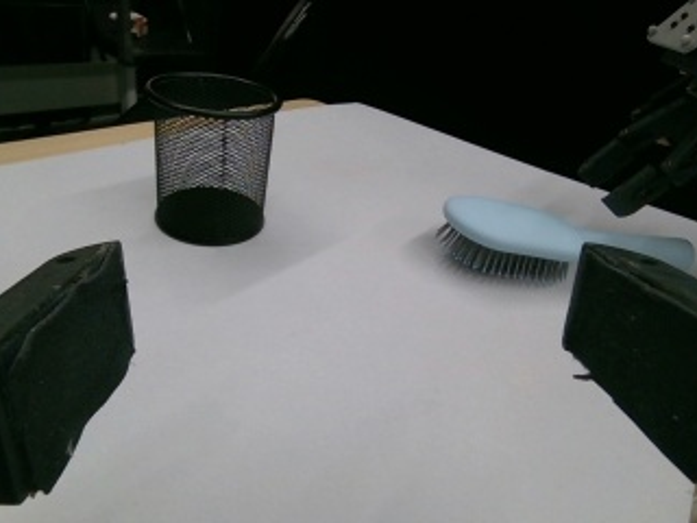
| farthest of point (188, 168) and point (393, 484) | Point (188, 168) |
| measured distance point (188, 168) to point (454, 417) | 21.7 cm |
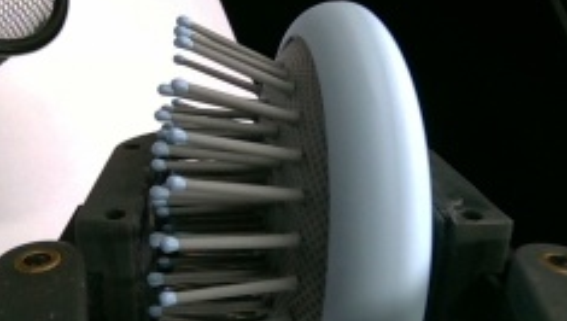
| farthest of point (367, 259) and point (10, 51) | Point (10, 51) |
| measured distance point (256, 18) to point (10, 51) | 109.1 cm |
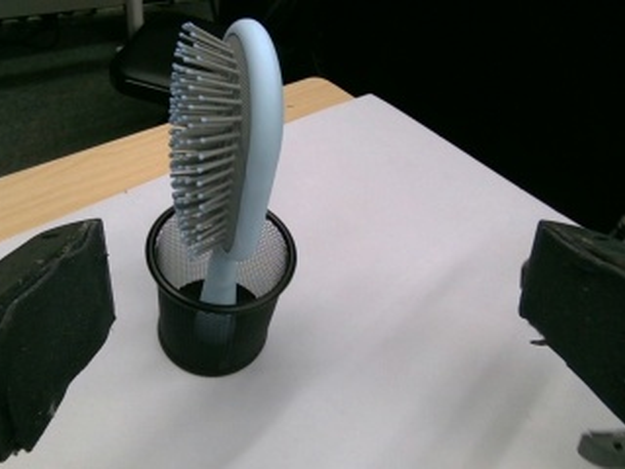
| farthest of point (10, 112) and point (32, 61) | Point (32, 61) |
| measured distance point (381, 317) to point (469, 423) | 10.1 cm |
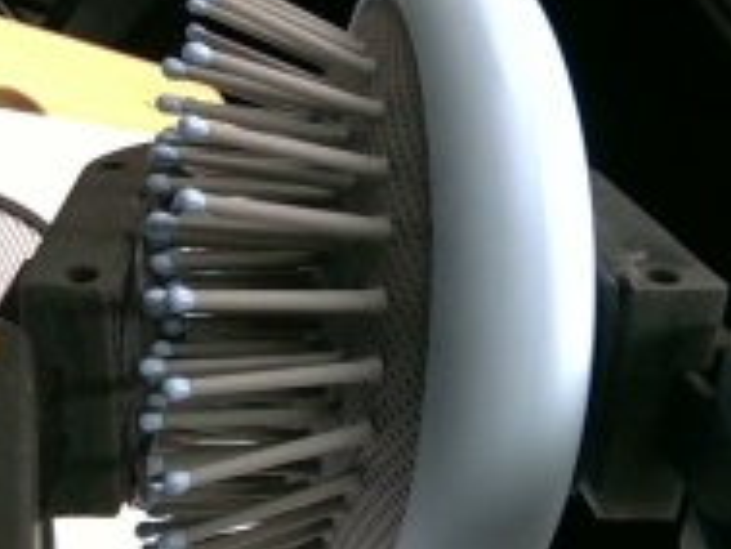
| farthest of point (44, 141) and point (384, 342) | Point (44, 141) |
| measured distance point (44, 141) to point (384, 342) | 41.9 cm |
